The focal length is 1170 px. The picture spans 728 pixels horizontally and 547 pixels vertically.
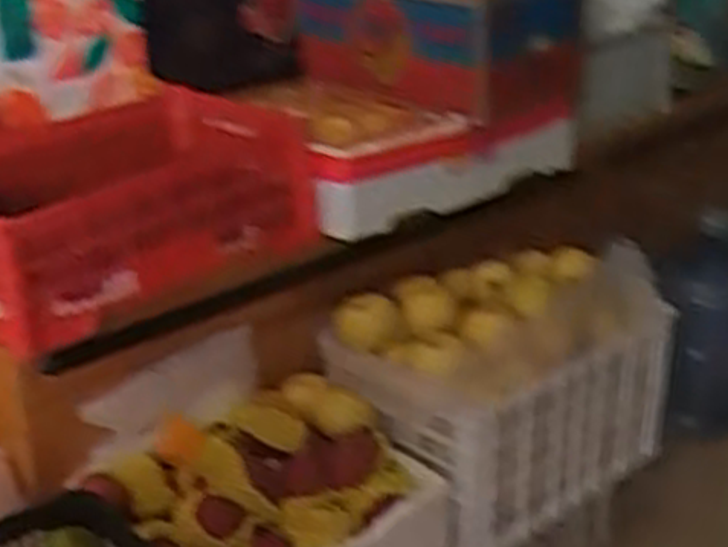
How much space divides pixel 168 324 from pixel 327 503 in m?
0.355

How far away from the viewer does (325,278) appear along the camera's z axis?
182.8 cm

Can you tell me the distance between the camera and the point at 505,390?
1650 millimetres

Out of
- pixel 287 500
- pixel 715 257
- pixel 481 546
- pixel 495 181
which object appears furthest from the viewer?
pixel 715 257

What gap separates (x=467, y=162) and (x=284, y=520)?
2.095 ft

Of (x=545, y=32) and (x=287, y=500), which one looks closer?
(x=287, y=500)

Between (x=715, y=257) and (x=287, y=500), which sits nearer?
(x=287, y=500)

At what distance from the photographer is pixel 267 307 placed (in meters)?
1.852

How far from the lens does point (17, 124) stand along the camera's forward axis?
6.113ft

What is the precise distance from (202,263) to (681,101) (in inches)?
49.73

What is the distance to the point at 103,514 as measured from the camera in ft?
5.060

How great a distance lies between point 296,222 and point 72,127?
16.21 inches

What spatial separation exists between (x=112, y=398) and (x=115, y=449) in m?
0.133

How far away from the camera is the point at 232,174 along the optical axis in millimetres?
1792

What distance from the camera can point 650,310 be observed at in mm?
1945

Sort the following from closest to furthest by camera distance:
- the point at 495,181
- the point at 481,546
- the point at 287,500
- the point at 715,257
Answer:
the point at 287,500 → the point at 481,546 → the point at 495,181 → the point at 715,257

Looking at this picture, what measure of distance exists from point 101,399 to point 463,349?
554 millimetres

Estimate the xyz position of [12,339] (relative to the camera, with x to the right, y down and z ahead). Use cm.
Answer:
(-46.0, 8.7, 154.5)

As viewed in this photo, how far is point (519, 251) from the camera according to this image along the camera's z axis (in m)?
2.024

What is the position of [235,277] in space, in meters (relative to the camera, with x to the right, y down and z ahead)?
(-0.188, 0.006, 1.727)

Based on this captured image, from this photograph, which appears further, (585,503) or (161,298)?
(585,503)

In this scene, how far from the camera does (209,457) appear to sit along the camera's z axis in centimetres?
165.3

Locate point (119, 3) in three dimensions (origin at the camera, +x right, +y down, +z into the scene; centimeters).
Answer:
(-39.7, -43.8, 191.3)
